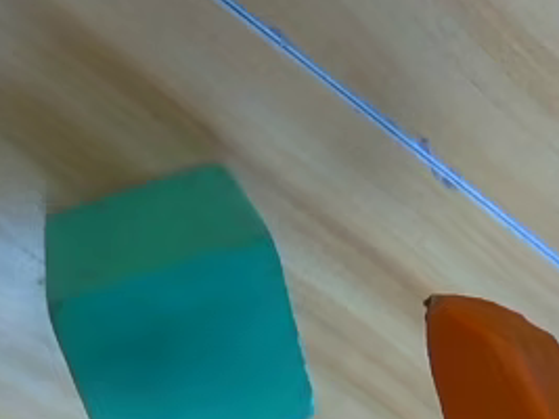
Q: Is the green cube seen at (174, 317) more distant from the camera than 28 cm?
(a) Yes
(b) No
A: b
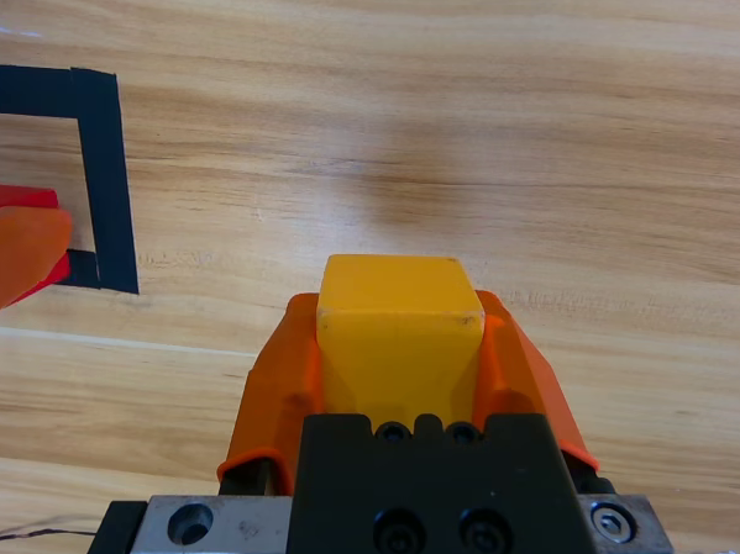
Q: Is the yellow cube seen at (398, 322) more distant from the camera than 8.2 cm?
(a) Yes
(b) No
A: a
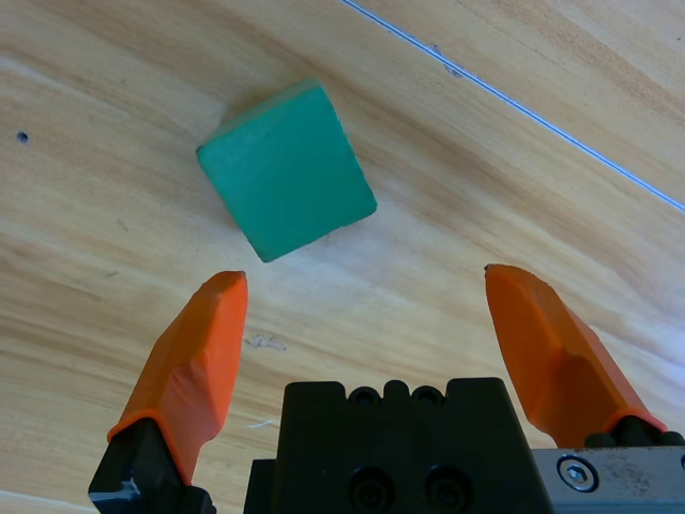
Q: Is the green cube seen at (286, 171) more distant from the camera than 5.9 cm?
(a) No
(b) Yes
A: b
